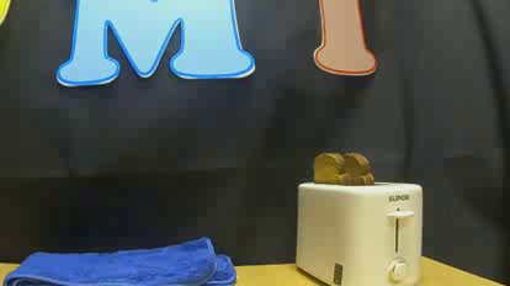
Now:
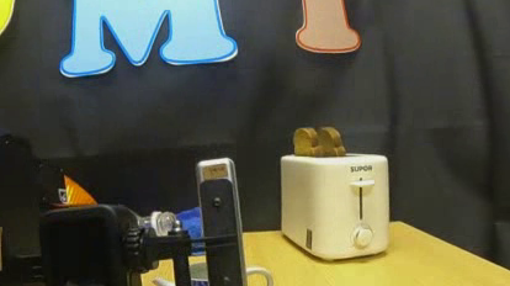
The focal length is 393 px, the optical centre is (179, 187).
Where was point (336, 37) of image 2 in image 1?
[354, 59]
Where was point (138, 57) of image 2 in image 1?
[145, 68]
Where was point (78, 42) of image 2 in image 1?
[79, 48]
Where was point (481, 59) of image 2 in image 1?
[496, 86]
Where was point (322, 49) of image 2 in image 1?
[339, 71]
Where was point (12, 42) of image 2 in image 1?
[5, 43]
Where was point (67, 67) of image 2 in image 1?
[64, 74]
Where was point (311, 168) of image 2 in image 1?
[344, 196]
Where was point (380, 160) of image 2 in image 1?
[415, 189]
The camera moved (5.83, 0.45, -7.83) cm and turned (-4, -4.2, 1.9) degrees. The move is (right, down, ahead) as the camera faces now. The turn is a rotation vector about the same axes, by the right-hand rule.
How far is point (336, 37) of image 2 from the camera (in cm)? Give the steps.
Same point in image 1: (354, 59)
Lens distortion: too large to triangulate
Estimated depth: about 71.9 cm
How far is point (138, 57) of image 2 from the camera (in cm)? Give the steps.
Same point in image 1: (145, 68)
Lens distortion: too large to triangulate
Estimated depth: about 72.3 cm
